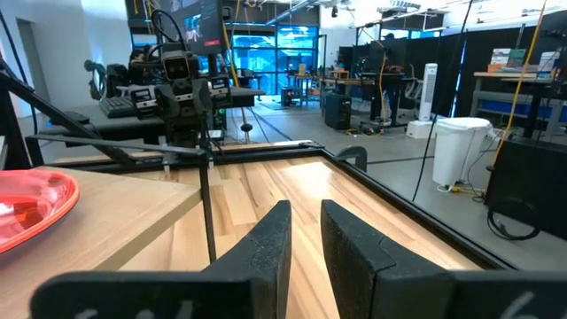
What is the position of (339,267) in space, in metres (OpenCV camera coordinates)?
(0.017, 0.030, 0.082)

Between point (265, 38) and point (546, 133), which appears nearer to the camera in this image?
point (546, 133)

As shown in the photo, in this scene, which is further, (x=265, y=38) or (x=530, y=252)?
(x=265, y=38)

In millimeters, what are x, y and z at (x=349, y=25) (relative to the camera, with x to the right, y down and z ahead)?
(1332, -2652, 5534)

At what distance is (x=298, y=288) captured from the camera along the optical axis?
33.9 centimetres

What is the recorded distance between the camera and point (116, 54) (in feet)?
16.838

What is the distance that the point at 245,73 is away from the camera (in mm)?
5605

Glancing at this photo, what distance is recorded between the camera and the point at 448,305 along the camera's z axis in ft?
0.126

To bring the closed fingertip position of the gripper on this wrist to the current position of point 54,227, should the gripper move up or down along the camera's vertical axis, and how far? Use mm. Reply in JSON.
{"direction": "down", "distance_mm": 25}

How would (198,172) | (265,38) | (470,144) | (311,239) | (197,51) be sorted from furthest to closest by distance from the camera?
1. (265,38)
2. (470,144)
3. (197,51)
4. (198,172)
5. (311,239)

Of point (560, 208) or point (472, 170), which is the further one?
point (472, 170)

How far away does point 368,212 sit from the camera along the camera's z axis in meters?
0.518

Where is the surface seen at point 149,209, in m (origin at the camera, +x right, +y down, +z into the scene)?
(-0.098, 0.035, 0.212)

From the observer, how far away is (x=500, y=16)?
4.081 m

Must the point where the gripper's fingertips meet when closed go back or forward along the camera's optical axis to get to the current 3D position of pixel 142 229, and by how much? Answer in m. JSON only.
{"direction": "forward", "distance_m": 0.078}

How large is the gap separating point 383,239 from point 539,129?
400.5 cm

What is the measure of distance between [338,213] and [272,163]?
2.248 ft

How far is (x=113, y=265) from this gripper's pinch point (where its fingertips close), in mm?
125

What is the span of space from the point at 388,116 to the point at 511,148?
3.070 meters

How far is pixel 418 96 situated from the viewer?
16.473 ft

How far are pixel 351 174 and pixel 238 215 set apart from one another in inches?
12.24

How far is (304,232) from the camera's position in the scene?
453 mm

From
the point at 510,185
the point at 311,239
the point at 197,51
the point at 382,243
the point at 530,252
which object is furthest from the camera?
the point at 510,185

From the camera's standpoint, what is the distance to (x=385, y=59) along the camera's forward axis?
4.453m

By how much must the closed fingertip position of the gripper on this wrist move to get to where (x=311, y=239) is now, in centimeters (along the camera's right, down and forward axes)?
(3.6, 10.0, 32.6)

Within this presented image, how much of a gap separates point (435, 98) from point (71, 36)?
622.5cm

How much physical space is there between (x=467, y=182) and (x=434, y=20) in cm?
378.0
